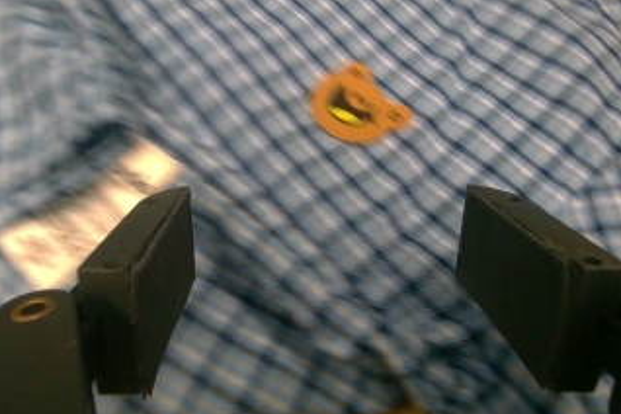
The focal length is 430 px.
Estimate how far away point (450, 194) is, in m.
0.13
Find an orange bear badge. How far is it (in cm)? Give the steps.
Pixel: (356, 104)
Edges: (326, 78), (381, 136)
Size in the image = √((381 − 326)² + (136 − 78)²) = 80 px
True size ≈ 2.8 cm
Distance = focal length × true size ÷ size in the image = 430 × 2.8 ÷ 80 = 15.1 cm
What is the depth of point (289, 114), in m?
0.14
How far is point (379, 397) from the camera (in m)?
0.10
